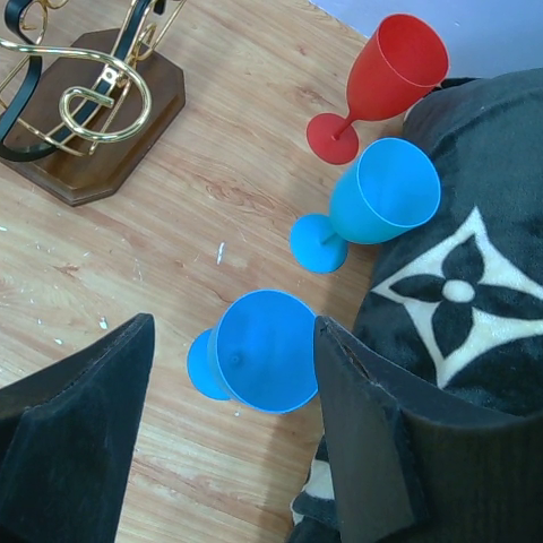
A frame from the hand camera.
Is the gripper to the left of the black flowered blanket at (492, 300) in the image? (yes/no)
yes
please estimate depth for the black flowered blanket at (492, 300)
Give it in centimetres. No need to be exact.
31 cm
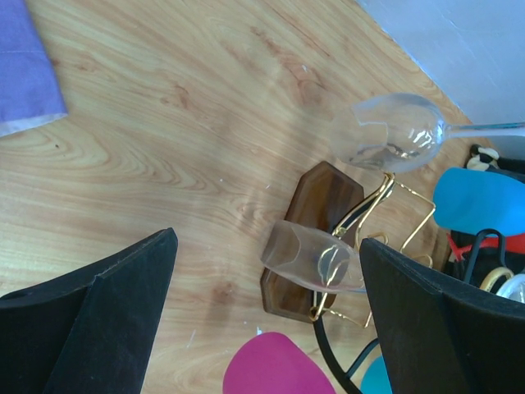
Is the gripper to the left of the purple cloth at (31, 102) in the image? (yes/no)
no
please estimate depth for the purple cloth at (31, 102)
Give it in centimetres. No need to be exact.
24 cm
